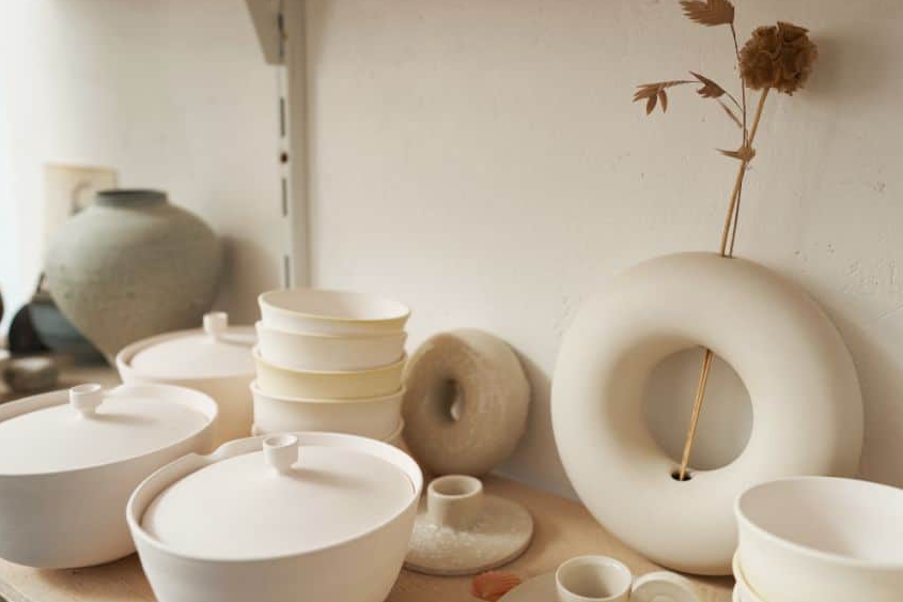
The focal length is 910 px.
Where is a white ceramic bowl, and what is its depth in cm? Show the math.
Pixel: (276, 582)
Edge pixels: (152, 587), (406, 551)
Apparent span = √((406 - 152)² + (587 - 551)²) = 257 px
Physical span ≈ 14.6 cm
Depth = focal length × physical span / apparent span = 910 × 14.6 / 257 = 51.7 cm
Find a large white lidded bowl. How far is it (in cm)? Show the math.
Pixel: (276, 538)
Edge pixels: (144, 569), (414, 508)
Apparent span = √((414 - 144)² + (569 - 508)²) = 277 px
Physical span ≈ 16.3 cm
Depth = focal length × physical span / apparent span = 910 × 16.3 / 277 = 53.5 cm
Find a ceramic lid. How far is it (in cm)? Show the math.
Pixel: (277, 499)
Edge pixels: (141, 521), (410, 482)
Apparent span = √((410 - 141)² + (521 - 482)²) = 272 px
Physical span ≈ 16.8 cm
Depth = focal length × physical span / apparent span = 910 × 16.8 / 272 = 56.2 cm
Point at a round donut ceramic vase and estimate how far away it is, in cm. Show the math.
Pixel: (760, 357)
Edge pixels: (580, 498), (814, 304)
Apparent span = √((814 - 580)² + (498 - 304)²) = 304 px
Physical span ≈ 21.8 cm
Depth = focal length × physical span / apparent span = 910 × 21.8 / 304 = 65.3 cm
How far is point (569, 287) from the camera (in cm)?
79.3
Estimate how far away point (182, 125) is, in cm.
111.7
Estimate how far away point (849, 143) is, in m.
0.646
